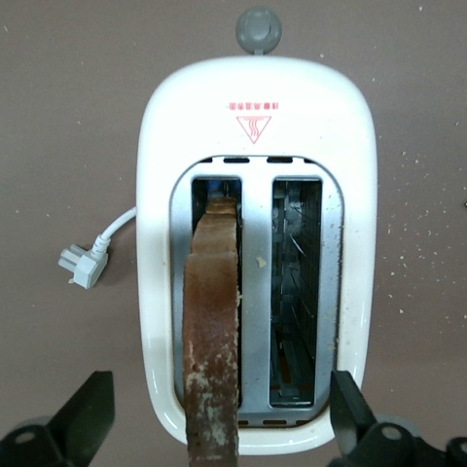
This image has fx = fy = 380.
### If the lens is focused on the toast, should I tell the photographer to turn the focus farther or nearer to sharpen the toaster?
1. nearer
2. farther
2

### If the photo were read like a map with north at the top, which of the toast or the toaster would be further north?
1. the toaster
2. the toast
1

